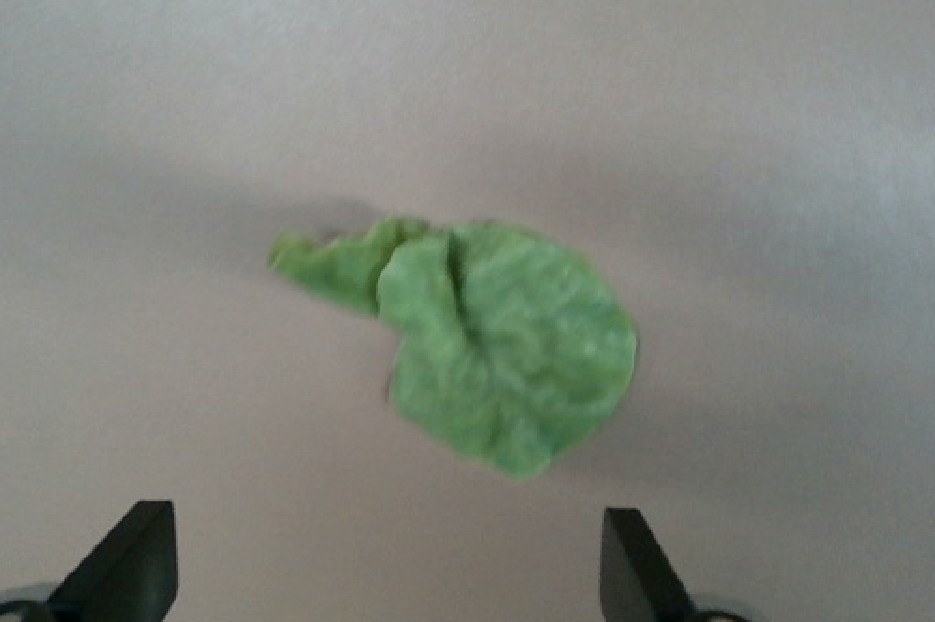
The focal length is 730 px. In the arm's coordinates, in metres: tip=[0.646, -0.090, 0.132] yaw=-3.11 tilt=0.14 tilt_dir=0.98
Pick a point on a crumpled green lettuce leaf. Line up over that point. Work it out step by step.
Crumpled green lettuce leaf: pixel (505, 337)
Spot straight below the gripper: (437, 355)
Gap right in the picture ≈ 0.027 m
Gap up in the picture ≈ 0.007 m
Picture right, in the arm's axes = (cos(yaw), sin(yaw)) = (cos(-3.11), sin(-3.11)) = (-1.000, -0.032)
Picture up, in the arm's axes = (-sin(yaw), cos(yaw)) = (0.032, -1.000)
Move = gap right * picture right + gap up * picture up = 0.027 * (-1.000, -0.032) + 0.007 * (0.032, -1.000) = (-0.027, -0.008) m
Target = tip + move = (0.646, -0.090) + (-0.027, -0.008) = (0.619, -0.098) m
Length of the move = sqrt((-0.027)^2 + (-0.008)^2) = 0.028 m
Lined up already (within 0.02 m)? 0.028 >= 0.02, so no
